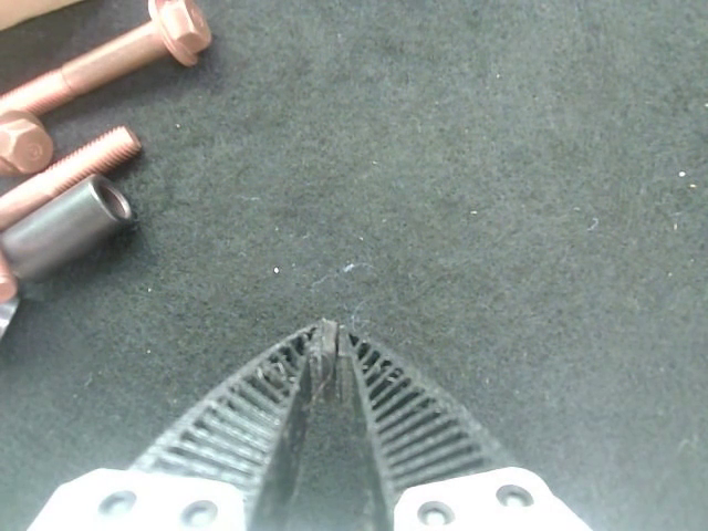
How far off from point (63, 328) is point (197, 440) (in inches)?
3.68

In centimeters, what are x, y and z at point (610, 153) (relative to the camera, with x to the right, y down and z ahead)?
(7.5, -3.0, 14.5)

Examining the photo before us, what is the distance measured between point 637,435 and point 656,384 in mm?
14

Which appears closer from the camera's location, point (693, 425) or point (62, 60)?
point (693, 425)

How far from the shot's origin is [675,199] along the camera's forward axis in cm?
14.0

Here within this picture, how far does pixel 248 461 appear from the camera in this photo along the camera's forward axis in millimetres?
91

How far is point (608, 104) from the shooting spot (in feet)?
0.484

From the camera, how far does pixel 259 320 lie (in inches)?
6.04

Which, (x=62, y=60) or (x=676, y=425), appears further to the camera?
(x=62, y=60)

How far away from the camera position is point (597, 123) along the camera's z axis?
147 mm

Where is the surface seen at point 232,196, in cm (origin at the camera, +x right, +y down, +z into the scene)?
(-3.7, -2.0, 16.0)

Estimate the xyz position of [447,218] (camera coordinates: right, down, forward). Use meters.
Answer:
(0.029, -0.012, 0.150)

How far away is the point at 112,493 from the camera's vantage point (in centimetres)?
8.0

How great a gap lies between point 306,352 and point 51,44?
0.475ft

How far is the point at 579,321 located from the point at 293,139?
0.330 ft

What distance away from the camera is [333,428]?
0.145m

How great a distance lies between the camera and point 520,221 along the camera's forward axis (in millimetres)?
147

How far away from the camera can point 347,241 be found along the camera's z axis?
15.4 centimetres

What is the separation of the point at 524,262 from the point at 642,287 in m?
0.031

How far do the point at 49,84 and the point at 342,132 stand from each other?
0.096m
